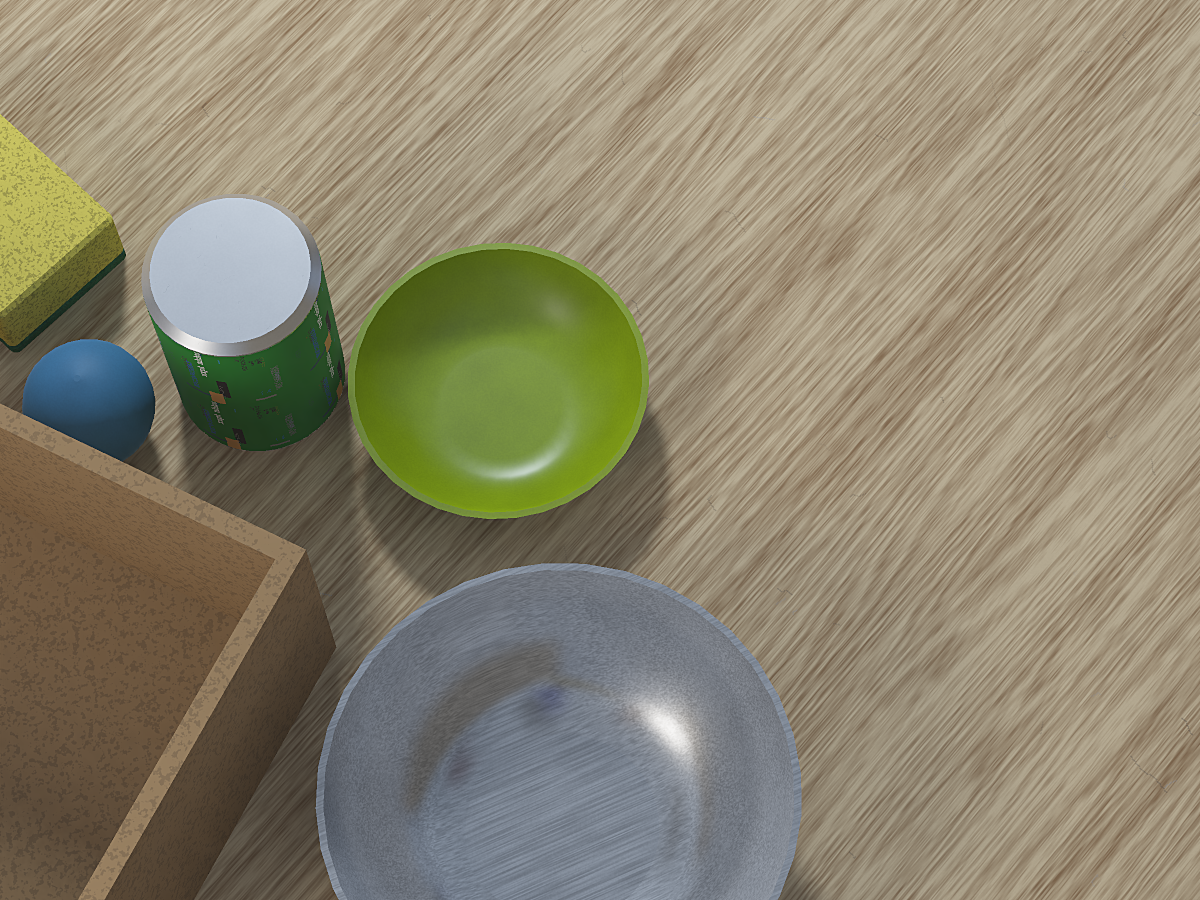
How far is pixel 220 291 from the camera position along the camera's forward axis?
1177 millimetres

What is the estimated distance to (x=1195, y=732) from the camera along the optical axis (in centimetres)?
121.4

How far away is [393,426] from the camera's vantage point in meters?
1.259

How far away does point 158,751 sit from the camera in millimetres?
1214

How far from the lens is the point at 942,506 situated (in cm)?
125.4

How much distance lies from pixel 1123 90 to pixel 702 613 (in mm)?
344

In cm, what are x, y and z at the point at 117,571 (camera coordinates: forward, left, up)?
(124.5, 20.8, -5.2)

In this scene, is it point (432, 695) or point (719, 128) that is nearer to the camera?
point (432, 695)

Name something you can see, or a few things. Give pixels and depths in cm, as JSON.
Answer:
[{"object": "ball", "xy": [92, 396], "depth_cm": 122.0}]

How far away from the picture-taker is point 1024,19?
134.6 centimetres

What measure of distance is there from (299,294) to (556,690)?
0.198 m

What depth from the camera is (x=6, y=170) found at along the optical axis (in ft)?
4.198

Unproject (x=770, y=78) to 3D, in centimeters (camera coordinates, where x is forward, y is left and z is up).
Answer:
(133.6, -7.9, 17.2)

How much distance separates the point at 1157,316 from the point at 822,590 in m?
0.200

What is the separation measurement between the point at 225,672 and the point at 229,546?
58 millimetres

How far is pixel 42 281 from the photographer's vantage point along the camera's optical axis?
1260 millimetres

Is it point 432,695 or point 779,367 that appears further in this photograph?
point 779,367
